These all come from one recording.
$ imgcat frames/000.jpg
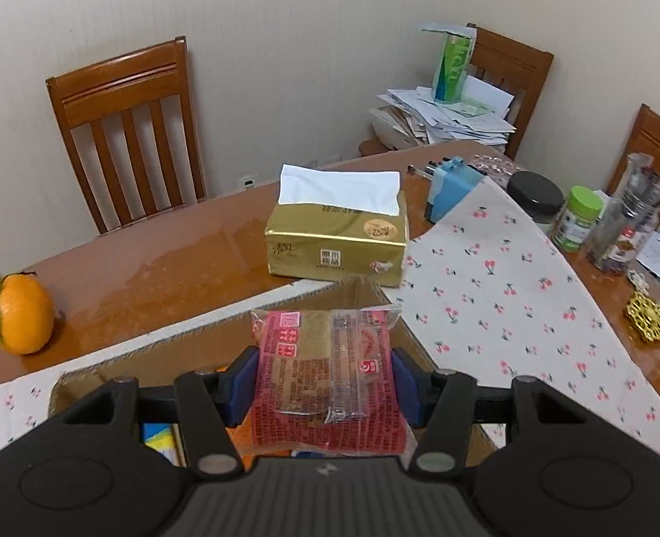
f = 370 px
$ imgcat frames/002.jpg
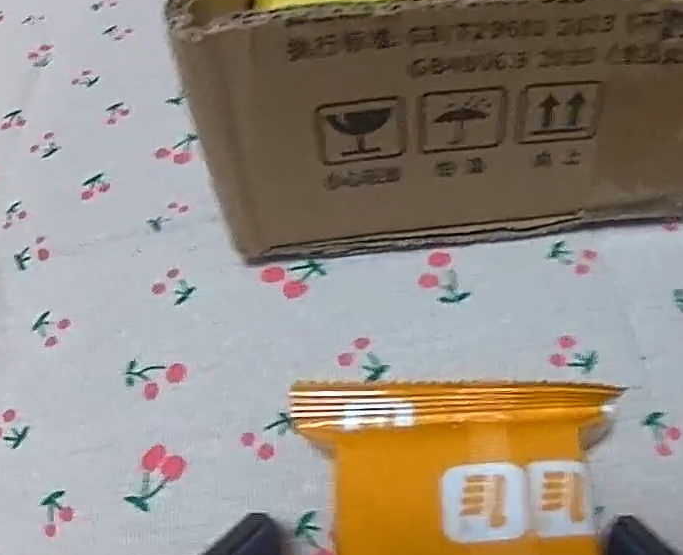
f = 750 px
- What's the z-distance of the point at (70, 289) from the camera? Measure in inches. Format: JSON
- {"value_in": 8.5}
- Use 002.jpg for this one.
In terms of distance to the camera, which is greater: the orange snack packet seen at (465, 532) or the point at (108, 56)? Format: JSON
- {"value": "point at (108, 56)"}
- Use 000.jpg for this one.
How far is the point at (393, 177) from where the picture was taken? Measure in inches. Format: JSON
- {"value_in": 15.4}
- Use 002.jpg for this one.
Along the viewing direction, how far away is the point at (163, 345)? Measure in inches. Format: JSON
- {"value_in": 7.8}
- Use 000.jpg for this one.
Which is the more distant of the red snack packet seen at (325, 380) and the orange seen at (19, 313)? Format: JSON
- {"value": "orange"}
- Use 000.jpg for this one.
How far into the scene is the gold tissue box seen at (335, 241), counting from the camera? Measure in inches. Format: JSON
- {"value_in": 13.1}
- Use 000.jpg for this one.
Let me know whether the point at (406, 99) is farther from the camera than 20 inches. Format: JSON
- {"value": true}
